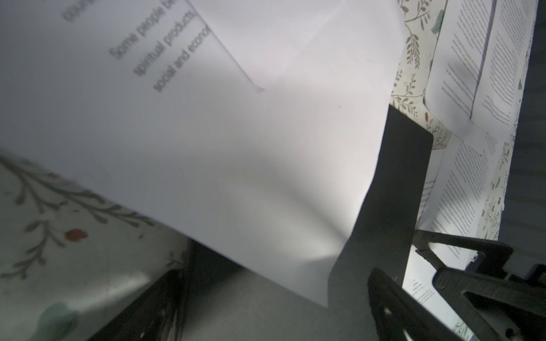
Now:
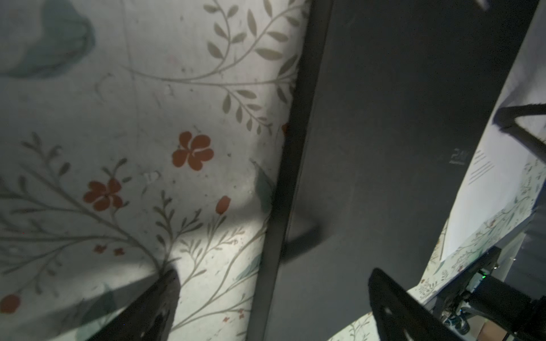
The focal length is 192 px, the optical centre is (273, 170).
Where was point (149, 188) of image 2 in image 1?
out of view
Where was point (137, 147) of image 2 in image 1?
out of view
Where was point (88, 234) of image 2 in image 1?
out of view
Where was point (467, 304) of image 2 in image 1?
out of view
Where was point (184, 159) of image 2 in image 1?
out of view
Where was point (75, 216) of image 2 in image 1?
out of view
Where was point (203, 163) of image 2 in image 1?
out of view
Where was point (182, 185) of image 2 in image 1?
out of view
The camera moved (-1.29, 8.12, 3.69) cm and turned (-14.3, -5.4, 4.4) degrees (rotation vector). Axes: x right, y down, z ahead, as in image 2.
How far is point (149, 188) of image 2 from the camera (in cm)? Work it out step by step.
Same point in image 1: out of view, so can't triangulate
Depth ≈ 7.7 cm
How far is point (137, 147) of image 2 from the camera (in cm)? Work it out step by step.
Same point in image 1: out of view, so can't triangulate
Depth ≈ 7.1 cm
